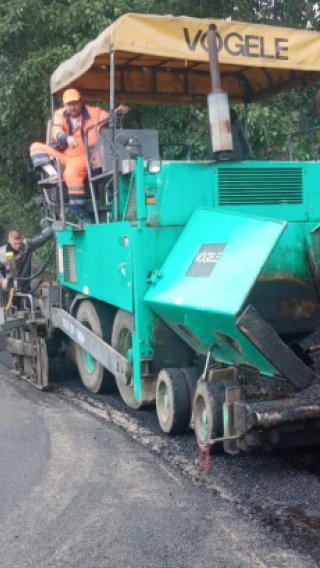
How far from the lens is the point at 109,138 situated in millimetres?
7197

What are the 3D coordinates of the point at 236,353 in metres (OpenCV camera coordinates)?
(0.46, 0.42, 5.23)

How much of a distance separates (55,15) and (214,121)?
6.62m

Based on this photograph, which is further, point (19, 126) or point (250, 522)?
point (19, 126)

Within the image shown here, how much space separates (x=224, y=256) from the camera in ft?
17.2

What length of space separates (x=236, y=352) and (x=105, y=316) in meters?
2.51

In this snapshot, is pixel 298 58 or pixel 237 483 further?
pixel 298 58

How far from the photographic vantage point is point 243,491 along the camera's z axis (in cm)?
500

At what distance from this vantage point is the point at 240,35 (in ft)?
22.0

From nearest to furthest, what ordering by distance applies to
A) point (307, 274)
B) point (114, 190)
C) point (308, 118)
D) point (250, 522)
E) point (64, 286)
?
1. point (250, 522)
2. point (307, 274)
3. point (114, 190)
4. point (64, 286)
5. point (308, 118)

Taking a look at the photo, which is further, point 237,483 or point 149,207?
point 149,207

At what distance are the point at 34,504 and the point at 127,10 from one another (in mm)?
8491

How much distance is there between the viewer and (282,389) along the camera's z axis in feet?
17.4

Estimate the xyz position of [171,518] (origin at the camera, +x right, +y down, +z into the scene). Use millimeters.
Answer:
(60, 1260, 4625)

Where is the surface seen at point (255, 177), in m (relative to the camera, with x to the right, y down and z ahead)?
(0.68, -0.75, 6.22)

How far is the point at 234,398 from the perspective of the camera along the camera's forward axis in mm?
5240

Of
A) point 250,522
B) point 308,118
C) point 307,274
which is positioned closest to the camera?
point 250,522

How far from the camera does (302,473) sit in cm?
527

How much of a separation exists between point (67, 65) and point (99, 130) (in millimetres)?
691

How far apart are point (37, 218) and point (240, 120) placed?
315 inches

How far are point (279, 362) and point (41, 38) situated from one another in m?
9.10

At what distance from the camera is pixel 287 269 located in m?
5.45

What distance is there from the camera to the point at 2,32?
12.3 metres
